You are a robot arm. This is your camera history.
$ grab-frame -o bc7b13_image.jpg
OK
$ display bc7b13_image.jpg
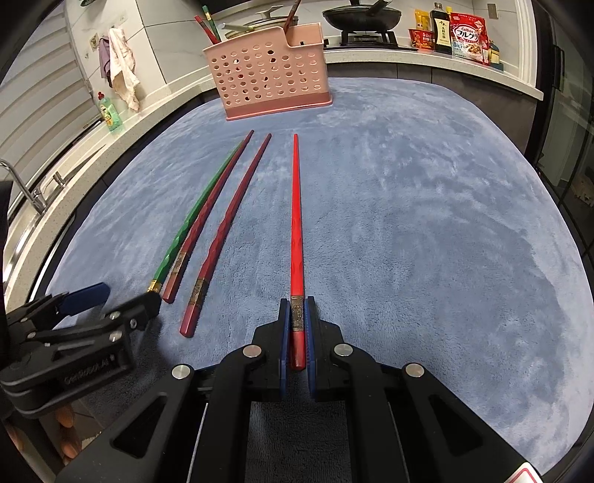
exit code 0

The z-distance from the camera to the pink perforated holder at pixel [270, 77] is 11 inches.
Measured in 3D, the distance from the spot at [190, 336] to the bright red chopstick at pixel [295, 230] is 4 inches.
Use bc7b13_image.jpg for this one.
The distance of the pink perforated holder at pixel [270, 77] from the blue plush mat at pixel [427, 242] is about 13 inches.
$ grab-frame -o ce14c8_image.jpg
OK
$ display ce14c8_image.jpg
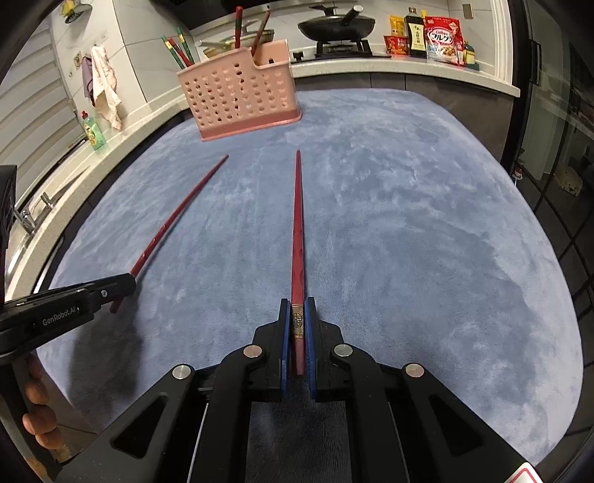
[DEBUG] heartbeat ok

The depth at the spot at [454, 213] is 6 inches.
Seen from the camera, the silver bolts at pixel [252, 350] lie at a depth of 3 inches.
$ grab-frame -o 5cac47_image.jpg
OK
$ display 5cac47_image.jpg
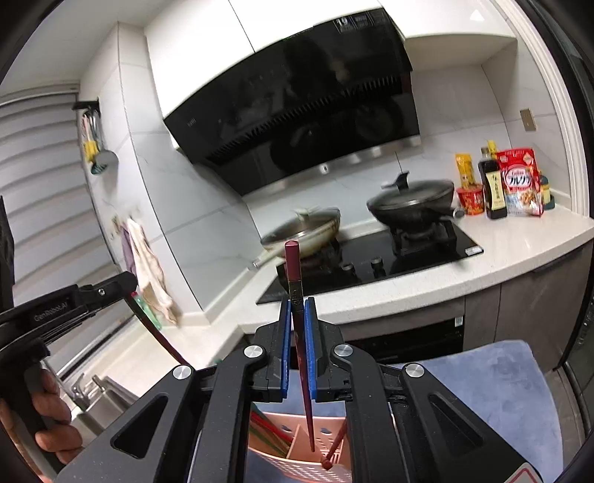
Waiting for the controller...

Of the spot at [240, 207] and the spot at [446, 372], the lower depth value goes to the spot at [446, 372].
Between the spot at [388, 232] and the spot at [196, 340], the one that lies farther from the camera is the spot at [388, 232].
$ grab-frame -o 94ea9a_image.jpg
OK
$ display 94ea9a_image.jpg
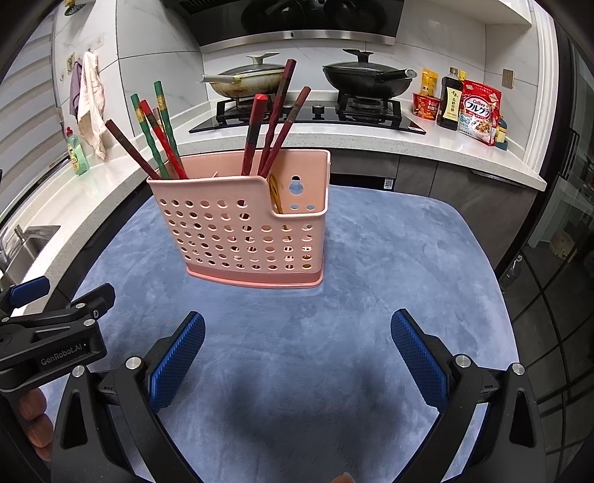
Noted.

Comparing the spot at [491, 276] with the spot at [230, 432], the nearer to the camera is the spot at [230, 432].
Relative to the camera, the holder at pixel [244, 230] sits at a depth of 9 inches.
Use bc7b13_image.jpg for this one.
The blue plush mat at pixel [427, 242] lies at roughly 5 inches from the camera.
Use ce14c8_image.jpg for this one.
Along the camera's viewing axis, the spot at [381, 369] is 3 inches out.
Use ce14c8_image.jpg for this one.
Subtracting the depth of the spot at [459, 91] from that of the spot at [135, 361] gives -15 inches.
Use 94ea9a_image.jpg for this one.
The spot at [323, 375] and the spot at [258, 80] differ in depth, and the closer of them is the spot at [323, 375].
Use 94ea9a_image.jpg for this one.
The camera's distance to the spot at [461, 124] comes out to 25 inches.
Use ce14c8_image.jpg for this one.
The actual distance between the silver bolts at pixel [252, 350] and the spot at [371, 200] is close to 6 inches.
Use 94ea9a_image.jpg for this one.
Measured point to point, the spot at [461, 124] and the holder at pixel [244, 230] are 38 inches apart.
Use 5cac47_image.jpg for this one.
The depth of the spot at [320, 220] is 31 inches.
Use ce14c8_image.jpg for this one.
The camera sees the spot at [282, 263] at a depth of 6 inches.
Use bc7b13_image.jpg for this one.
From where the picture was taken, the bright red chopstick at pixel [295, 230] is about 6 inches away.
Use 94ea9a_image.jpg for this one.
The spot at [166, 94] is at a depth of 25 inches.
